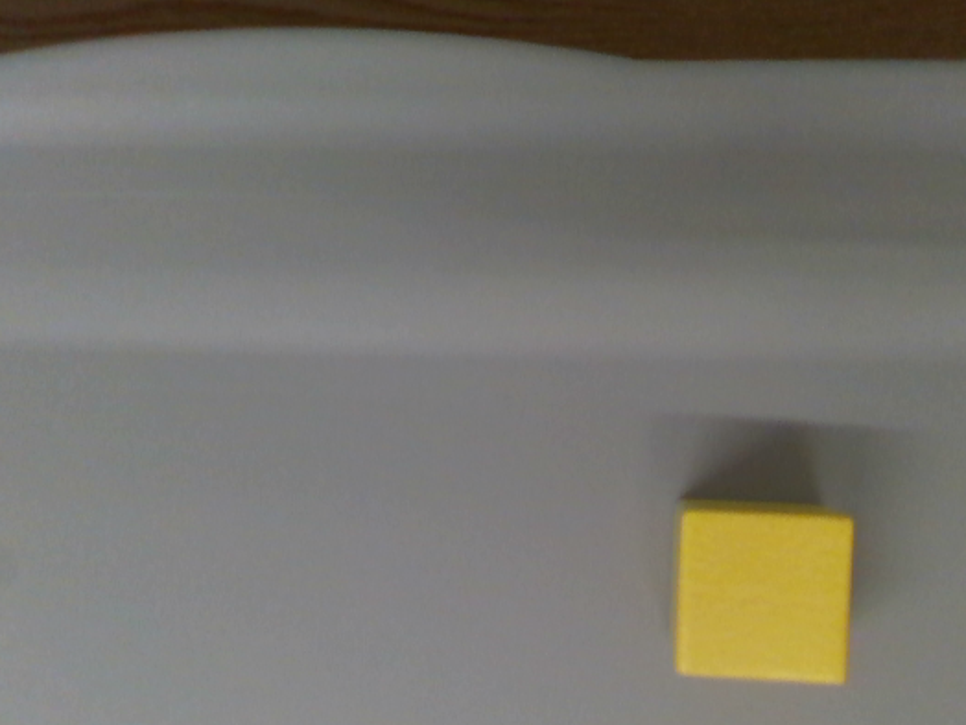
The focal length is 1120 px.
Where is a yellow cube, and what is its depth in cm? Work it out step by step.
Position in the image: (762, 604)
Edges: (759, 677), (767, 506)
Size in the image = √((767 - 759)² + (677 - 506)²) = 171 px
True size ≈ 4.5 cm
Depth = focal length · true size / size in the image = 1120 · 4.5 / 171 = 29.5 cm
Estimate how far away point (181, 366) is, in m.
0.341
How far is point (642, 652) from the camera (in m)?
0.338
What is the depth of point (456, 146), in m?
0.228
